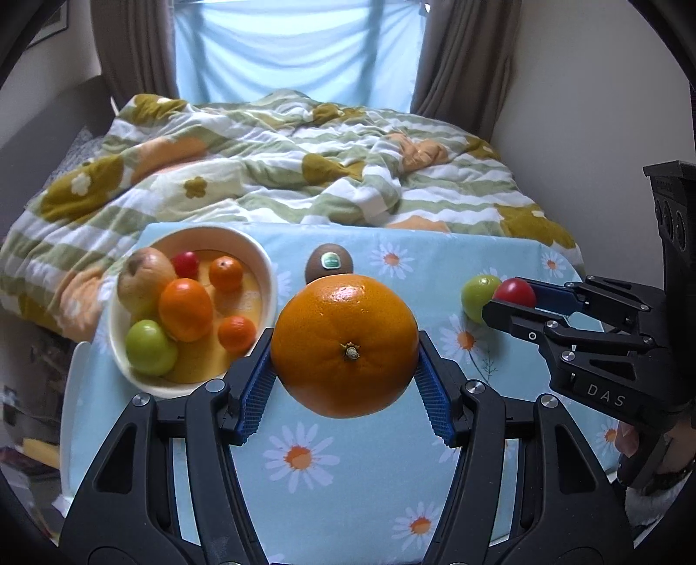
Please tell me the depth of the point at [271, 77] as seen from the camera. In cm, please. 113.3 cm
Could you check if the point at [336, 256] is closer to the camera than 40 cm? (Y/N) Y
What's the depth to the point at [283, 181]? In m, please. 0.683 m
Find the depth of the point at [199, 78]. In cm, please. 105.0 cm
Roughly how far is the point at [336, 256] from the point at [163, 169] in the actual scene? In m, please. 0.704 m
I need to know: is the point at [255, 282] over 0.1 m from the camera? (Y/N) Y
